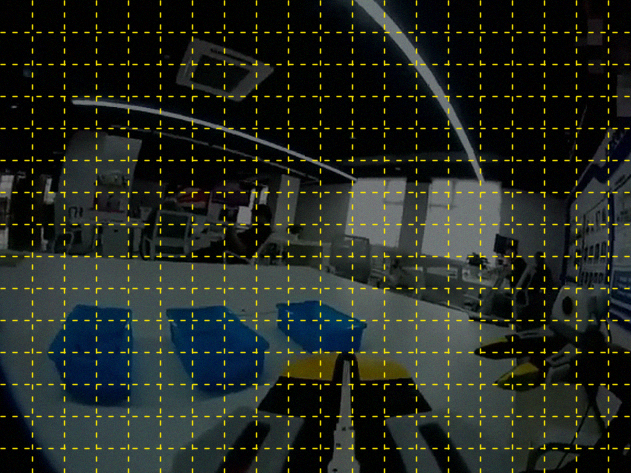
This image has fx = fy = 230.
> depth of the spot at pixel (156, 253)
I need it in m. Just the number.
2.11
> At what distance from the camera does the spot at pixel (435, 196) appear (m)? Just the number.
4.38
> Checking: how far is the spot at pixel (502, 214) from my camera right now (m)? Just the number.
3.43
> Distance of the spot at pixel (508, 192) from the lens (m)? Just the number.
3.38
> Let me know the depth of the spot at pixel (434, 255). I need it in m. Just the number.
4.30
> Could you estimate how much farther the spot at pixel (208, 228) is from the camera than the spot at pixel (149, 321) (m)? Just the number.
2.80
